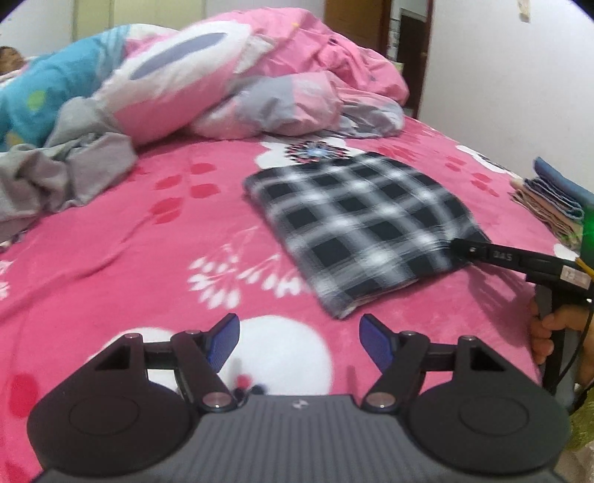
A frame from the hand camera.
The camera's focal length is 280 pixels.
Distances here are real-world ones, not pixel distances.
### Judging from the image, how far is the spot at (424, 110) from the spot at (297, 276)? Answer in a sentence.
As the crow flies, the spot at (424, 110) to the spot at (297, 276) is 1975 mm.

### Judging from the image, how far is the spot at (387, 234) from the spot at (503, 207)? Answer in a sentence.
As the crow flies, the spot at (387, 234) to the spot at (503, 207) is 351 mm.

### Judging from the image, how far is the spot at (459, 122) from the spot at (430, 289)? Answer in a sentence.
As the crow flies, the spot at (459, 122) to the spot at (430, 289) is 1701 mm.

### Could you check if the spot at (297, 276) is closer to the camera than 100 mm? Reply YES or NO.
NO.

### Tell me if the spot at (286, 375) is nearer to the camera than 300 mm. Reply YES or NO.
YES.

